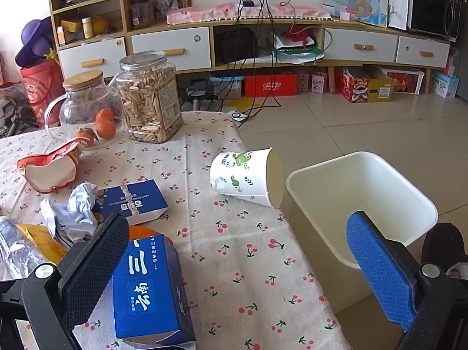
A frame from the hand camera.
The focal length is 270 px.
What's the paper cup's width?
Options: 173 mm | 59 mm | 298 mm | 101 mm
59 mm

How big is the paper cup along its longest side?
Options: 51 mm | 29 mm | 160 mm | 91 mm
91 mm

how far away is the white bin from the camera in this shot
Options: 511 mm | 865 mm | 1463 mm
511 mm

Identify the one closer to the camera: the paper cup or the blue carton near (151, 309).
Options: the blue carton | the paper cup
the blue carton

